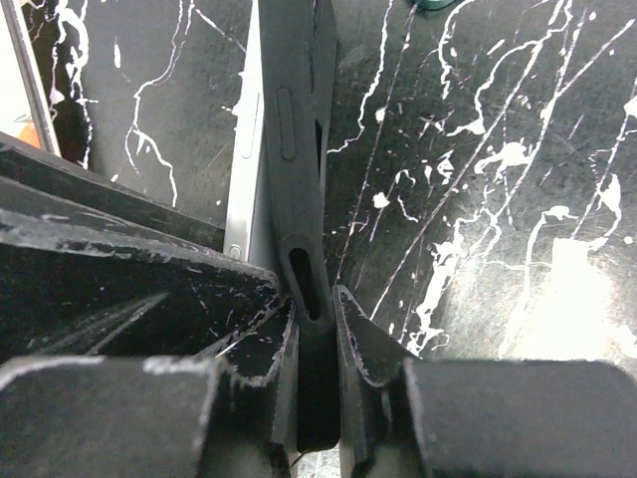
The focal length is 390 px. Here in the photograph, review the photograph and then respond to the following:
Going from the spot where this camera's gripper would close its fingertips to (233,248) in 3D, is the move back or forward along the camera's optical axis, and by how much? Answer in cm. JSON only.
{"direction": "back", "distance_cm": 4.6}

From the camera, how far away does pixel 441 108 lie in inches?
6.33

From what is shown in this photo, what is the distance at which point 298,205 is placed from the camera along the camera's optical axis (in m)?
0.10

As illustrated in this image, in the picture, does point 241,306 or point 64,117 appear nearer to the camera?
point 241,306

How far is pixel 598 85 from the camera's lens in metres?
0.15

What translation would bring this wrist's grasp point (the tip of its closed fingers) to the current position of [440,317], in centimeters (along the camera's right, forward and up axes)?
(5.3, 2.1, -1.3)

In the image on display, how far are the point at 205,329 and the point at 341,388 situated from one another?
0.04 meters

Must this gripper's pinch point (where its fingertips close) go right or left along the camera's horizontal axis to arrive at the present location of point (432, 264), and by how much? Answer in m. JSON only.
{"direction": "right", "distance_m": 0.049}

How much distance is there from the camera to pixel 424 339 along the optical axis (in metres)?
0.17

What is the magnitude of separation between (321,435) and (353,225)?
9.0 cm

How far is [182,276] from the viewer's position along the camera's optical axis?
0.07 metres

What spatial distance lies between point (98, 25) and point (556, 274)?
23.7 cm

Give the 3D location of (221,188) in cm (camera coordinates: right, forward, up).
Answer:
(-4.7, 18.2, 2.5)

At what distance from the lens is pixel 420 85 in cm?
16.1

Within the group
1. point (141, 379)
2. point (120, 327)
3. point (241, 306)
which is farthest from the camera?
point (241, 306)

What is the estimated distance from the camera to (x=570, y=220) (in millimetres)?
156

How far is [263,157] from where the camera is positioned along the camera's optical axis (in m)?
0.10

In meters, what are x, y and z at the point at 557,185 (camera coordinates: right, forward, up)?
(0.095, 0.156, 0.023)

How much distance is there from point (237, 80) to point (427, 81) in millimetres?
83

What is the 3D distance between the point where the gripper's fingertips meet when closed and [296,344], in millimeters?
53

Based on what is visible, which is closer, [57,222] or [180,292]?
[57,222]

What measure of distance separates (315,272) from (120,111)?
0.15 metres

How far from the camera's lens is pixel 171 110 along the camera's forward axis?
182mm

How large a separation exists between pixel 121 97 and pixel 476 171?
167 mm

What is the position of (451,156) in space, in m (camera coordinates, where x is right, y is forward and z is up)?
(0.054, 0.162, 0.036)

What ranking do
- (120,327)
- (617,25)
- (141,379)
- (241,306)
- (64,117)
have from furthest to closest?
(64,117) → (617,25) → (241,306) → (120,327) → (141,379)

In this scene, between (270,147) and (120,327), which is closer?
(120,327)
